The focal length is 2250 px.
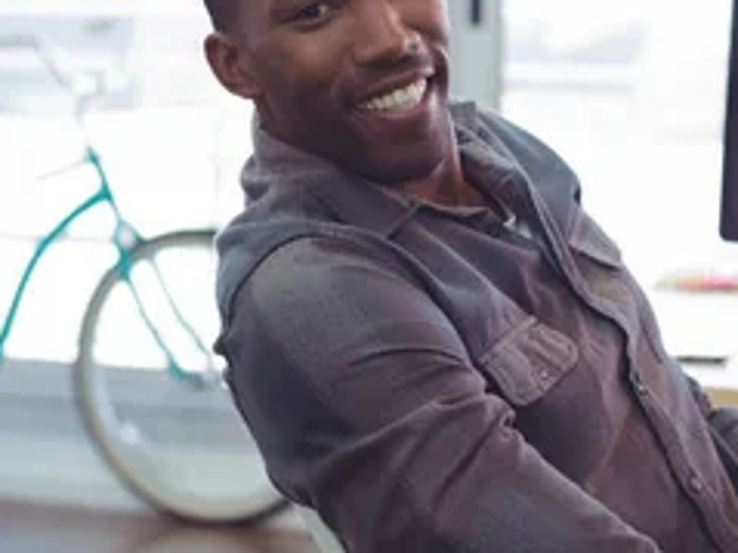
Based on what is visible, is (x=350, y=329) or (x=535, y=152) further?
(x=535, y=152)

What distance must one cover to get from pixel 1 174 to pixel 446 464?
3911 mm

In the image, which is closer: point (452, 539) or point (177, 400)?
point (452, 539)

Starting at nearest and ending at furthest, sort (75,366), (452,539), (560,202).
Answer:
(452,539)
(560,202)
(75,366)

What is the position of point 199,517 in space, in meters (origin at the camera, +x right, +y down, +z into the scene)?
(-0.35, 0.50, 4.72)

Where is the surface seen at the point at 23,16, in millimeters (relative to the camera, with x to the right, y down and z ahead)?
(-796, -600, 5279)

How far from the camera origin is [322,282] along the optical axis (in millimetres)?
1587

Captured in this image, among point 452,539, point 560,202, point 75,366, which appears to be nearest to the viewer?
point 452,539

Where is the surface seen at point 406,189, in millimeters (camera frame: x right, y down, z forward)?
(29, -68, 1767)

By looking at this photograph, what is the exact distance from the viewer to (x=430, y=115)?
1.72 m

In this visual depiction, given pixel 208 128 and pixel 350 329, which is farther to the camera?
pixel 208 128

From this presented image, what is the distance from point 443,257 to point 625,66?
307 centimetres

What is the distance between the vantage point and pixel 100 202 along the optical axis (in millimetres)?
4712

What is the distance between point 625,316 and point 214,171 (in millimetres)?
3334

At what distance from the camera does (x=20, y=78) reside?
5.31m

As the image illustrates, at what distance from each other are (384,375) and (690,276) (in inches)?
61.3

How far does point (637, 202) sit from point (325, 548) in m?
3.22

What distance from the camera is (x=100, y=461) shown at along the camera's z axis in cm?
504

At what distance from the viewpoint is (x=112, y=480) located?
16.4 ft

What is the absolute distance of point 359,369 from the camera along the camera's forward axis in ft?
5.10

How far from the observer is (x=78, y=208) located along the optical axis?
4720mm

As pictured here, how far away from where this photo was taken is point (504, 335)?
169 cm

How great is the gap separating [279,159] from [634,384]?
0.33 meters
